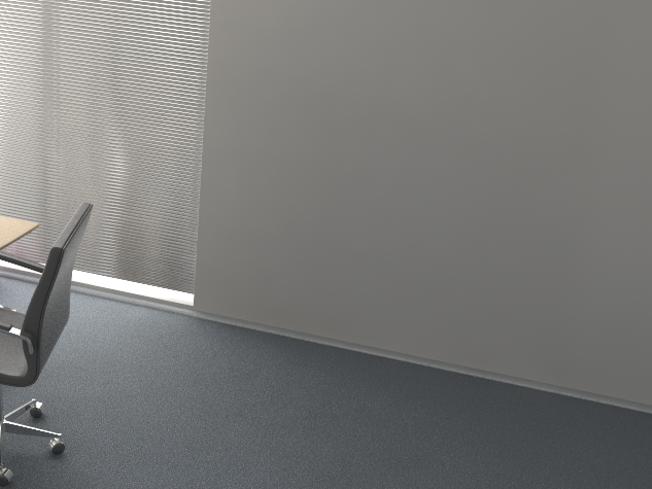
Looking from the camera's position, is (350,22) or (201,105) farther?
(201,105)

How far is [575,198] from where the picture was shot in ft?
14.5

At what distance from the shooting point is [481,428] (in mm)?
4359

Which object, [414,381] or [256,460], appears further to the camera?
[414,381]

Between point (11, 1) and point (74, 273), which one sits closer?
point (11, 1)

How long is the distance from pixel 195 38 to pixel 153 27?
0.75 ft

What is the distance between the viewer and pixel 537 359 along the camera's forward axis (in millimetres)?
4740

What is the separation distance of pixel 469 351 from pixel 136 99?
2.19m

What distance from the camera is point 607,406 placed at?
15.4ft

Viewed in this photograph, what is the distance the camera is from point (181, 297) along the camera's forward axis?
517 centimetres

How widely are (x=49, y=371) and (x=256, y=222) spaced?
1.31 m

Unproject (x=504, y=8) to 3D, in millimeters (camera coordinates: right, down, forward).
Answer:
(792, -1054, 4180)

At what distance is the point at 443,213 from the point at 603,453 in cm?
134

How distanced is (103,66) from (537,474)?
116 inches

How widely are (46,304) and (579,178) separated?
2.51m

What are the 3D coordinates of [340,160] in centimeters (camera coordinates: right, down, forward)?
(7, -42, 459)

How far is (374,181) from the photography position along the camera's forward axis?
460 centimetres

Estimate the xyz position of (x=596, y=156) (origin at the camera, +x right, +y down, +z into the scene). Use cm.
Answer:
(124, -40, 432)

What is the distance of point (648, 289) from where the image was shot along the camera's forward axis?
14.7 feet

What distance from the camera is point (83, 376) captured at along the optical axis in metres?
4.36

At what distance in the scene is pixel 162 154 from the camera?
4874 mm

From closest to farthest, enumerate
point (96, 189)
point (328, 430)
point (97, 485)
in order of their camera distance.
point (97, 485) → point (328, 430) → point (96, 189)

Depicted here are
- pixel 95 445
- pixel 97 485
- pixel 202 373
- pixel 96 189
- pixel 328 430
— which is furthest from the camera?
pixel 96 189
